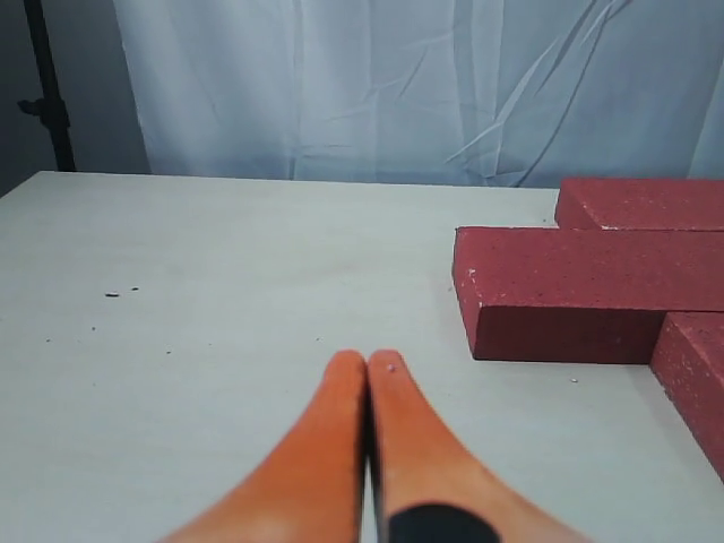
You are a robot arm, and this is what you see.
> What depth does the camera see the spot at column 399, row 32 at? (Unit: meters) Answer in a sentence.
The range from the camera to the spot at column 399, row 32 is 0.655m.
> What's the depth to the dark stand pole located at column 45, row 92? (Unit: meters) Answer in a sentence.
The estimated depth of the dark stand pole located at column 45, row 92 from the camera is 0.730m.
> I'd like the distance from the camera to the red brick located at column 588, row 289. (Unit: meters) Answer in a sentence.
The distance between the lens and the red brick located at column 588, row 289 is 0.404m.
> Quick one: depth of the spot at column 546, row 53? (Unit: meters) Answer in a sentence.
Along the camera's viewing axis, the spot at column 546, row 53 is 0.656m out.
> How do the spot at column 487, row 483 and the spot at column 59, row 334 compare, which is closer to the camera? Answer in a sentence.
Looking at the spot at column 487, row 483 and the spot at column 59, row 334, the camera sits closer to the spot at column 487, row 483.
